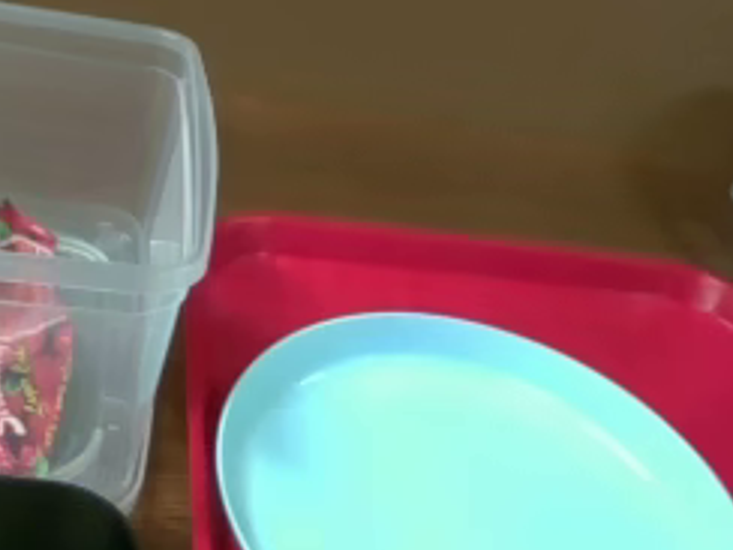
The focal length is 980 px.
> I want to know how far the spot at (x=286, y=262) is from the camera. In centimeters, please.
~46.5 cm
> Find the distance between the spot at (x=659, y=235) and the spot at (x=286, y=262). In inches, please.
~9.8 in
